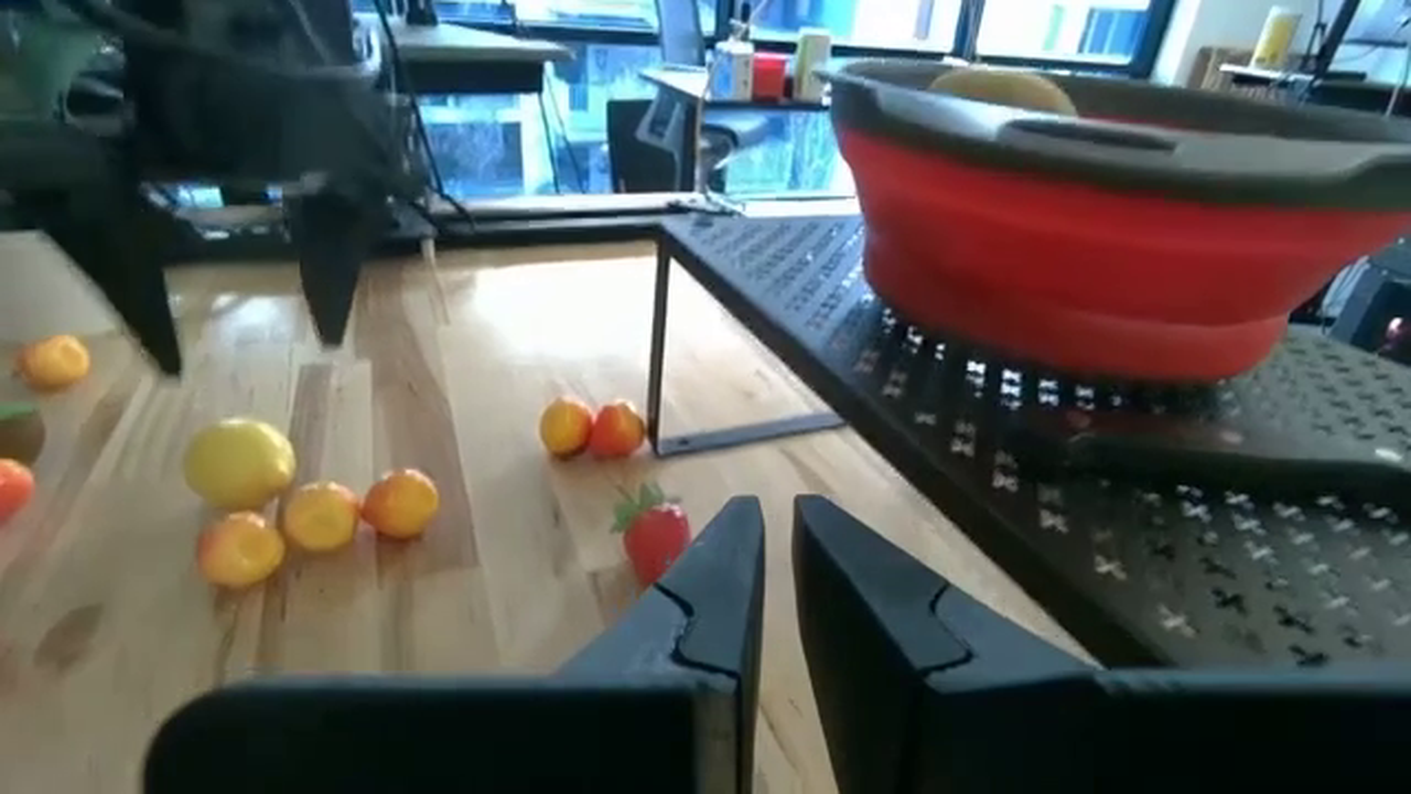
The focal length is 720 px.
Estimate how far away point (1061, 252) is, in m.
0.185
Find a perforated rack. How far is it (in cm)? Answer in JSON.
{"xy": [1187, 576], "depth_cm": 14.7}
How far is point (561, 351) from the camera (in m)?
0.526
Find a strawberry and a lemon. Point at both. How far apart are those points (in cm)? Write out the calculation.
Strawberry: pixel (653, 526), depth ~ 32.0 cm
Lemon: pixel (237, 466), depth ~ 32.7 cm
Offset across the image ~ 19.5 cm
Depth offset = 32.7 - 32.0 = 0.7 cm
Distance = sqrt(offset across the image**2 + depth offset**2) = sqrt(19.5**2 + 0.7**2) = 19.5 cm
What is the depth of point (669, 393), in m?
0.479
